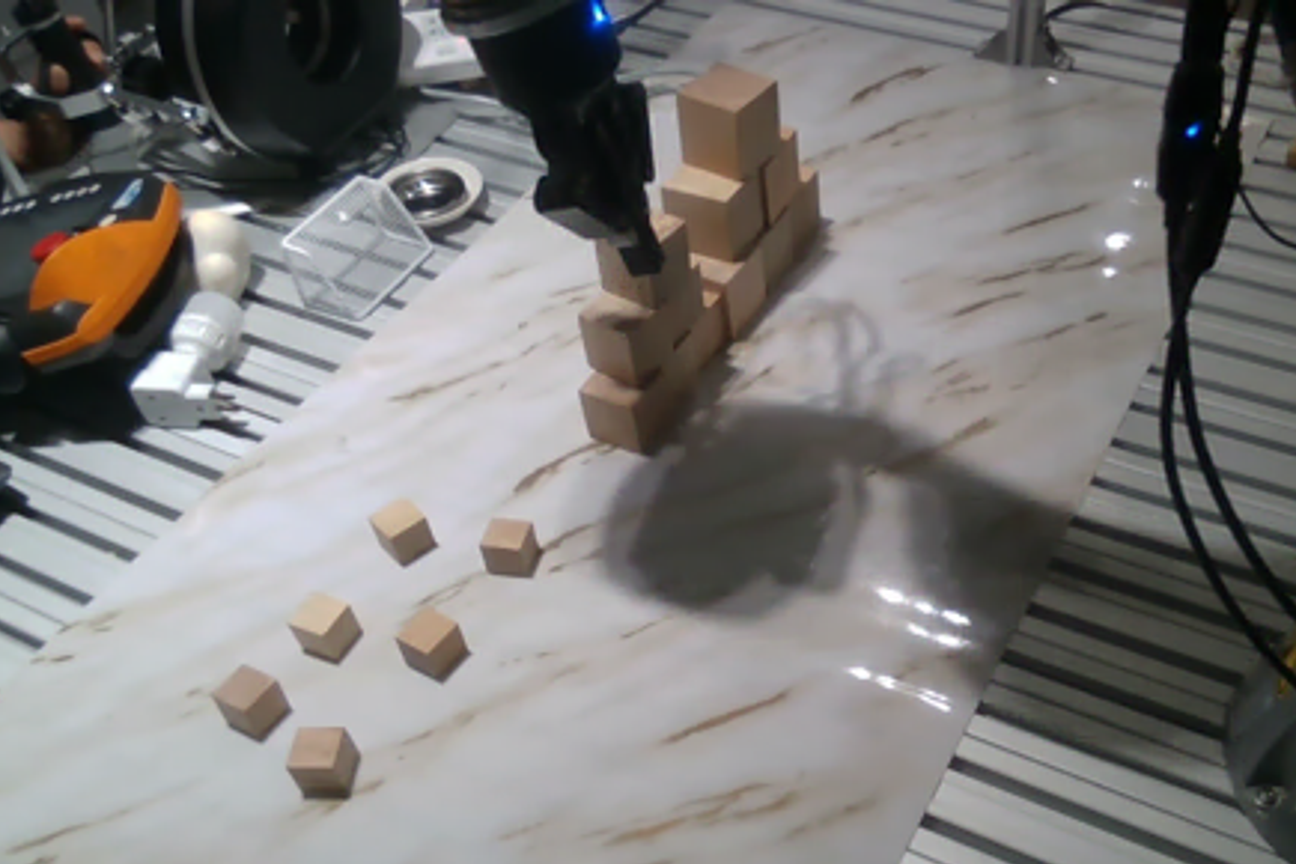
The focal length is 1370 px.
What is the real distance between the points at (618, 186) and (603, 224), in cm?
2.7
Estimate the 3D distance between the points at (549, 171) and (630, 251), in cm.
8.3
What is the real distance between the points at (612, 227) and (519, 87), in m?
0.09
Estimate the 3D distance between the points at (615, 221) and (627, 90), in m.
0.09
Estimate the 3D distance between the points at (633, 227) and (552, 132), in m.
0.09
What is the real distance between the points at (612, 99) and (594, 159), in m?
0.04
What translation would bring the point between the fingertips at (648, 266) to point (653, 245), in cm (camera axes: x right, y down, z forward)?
0.5, -1.1, -0.7
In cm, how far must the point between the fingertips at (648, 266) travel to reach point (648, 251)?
2.2
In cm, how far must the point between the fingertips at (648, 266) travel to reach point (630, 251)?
2.9
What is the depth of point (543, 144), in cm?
75.9
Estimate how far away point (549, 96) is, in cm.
73.7
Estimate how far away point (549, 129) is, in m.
0.75
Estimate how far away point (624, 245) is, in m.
0.82
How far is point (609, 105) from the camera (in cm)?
78.5
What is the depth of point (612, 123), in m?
0.79
